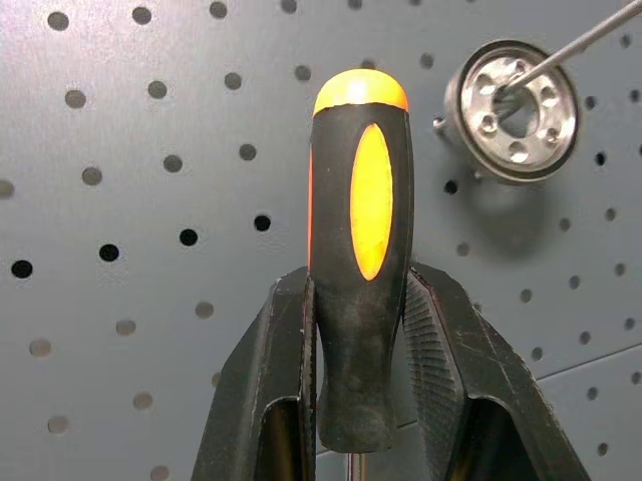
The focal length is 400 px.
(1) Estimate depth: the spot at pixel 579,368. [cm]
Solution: ~16.7 cm
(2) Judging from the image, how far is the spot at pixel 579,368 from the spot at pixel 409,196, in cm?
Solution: ~13.6 cm
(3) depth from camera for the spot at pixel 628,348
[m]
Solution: ~0.172 m
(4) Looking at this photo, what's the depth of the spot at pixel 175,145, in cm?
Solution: ~13.4 cm
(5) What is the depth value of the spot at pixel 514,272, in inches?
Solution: ~6.3 in
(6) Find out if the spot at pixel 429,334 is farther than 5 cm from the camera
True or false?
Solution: true
